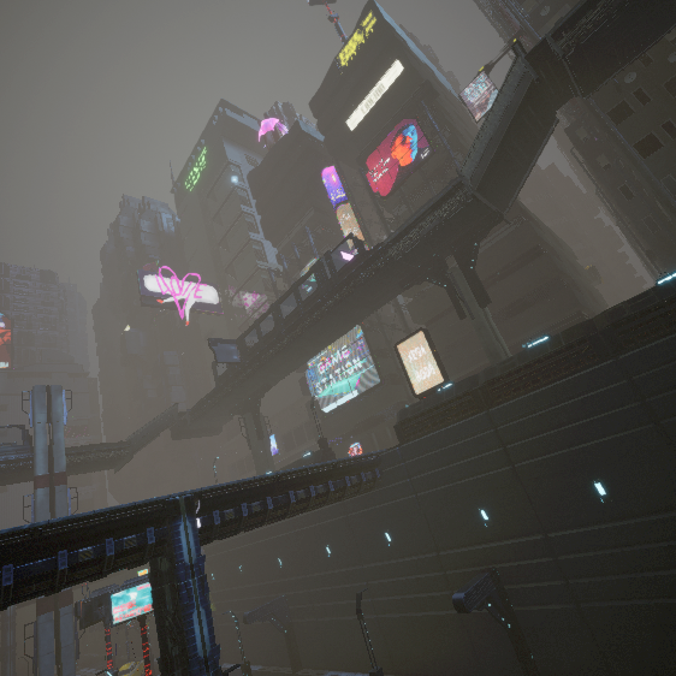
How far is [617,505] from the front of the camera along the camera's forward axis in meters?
15.8

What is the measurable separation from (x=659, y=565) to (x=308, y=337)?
24.8 m

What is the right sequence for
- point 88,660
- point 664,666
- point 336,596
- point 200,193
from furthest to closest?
point 200,193 → point 88,660 → point 336,596 → point 664,666

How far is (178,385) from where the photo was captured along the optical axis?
76.3 m

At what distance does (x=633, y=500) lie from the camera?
15478 millimetres

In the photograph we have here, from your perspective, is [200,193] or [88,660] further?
[200,193]

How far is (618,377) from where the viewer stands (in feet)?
52.6

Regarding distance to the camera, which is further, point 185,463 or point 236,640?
point 185,463

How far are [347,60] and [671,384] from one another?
1806 inches

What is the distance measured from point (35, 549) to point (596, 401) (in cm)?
2118

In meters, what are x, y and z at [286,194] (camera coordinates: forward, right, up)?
(50.63, -6.73, 18.59)

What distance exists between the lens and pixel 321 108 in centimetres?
4735

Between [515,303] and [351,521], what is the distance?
2065 centimetres

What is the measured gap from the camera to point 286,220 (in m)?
51.4

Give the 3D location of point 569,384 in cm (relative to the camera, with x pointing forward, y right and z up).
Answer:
(1721, 1023, -208)

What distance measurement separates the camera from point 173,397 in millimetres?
73470

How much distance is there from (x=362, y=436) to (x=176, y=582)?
26525mm

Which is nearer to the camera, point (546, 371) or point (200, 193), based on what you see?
point (546, 371)

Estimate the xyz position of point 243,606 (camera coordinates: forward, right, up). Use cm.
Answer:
(3270, -832, -2360)

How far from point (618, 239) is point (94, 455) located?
96.0 meters

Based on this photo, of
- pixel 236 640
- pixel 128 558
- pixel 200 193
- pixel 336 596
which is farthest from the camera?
pixel 200 193

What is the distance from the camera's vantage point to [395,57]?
39773mm

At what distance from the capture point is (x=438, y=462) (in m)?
21.2
